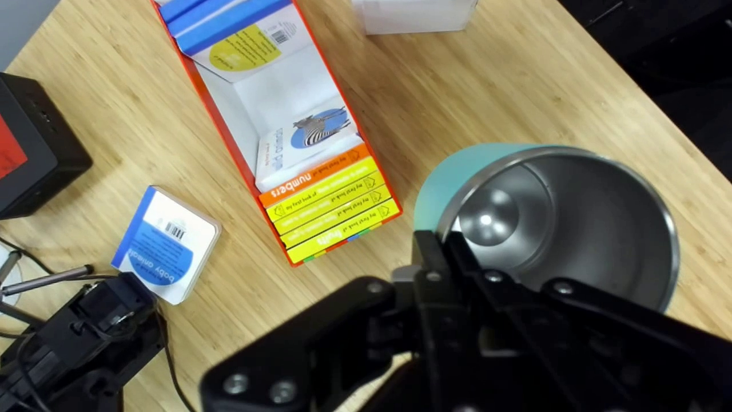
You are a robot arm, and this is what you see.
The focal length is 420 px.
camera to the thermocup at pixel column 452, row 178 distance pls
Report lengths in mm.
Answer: 184 mm or so.
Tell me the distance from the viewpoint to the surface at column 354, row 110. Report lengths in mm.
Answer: Estimated at 435 mm.
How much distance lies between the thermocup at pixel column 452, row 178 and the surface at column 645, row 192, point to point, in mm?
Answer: Just about 75 mm.
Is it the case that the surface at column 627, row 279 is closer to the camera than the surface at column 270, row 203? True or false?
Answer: True
